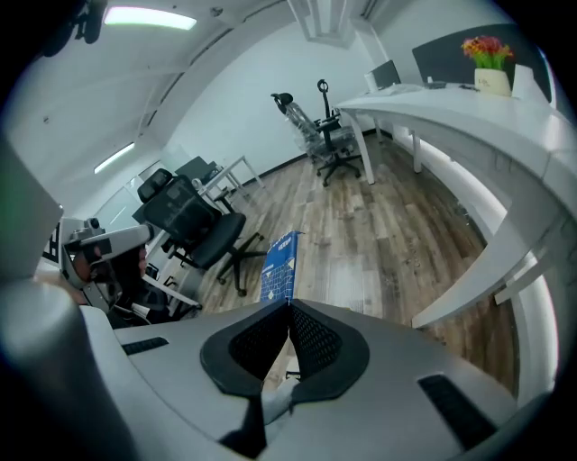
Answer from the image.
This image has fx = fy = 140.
Query: How much distance separates the camera from the surface at 222,238, in cm? Round it.
Result: 91 centimeters
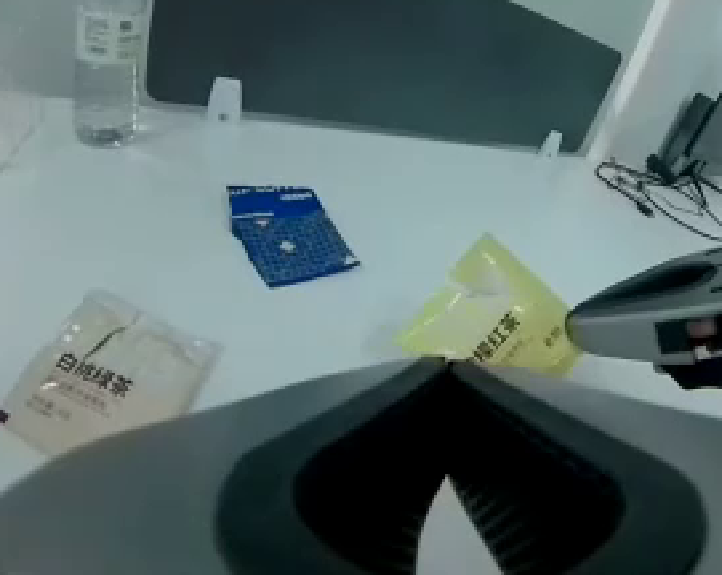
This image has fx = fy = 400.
Query: How much distance separates the camera from the surface at 659,67, in cm? Round it.
Result: 86 centimeters
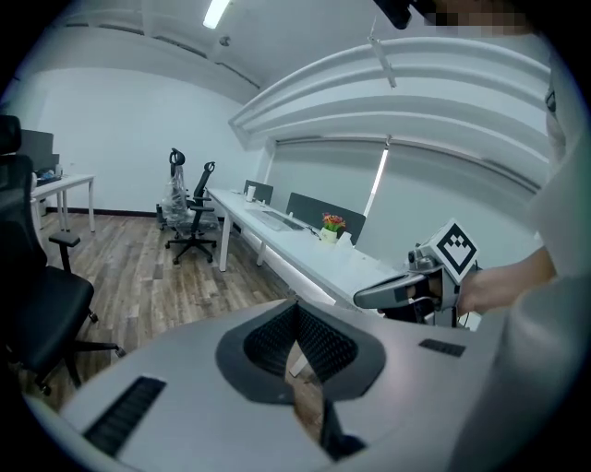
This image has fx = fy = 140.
Query: How much distance separates the camera from the surface at 235,212, in cm? Round it.
Result: 102 centimeters
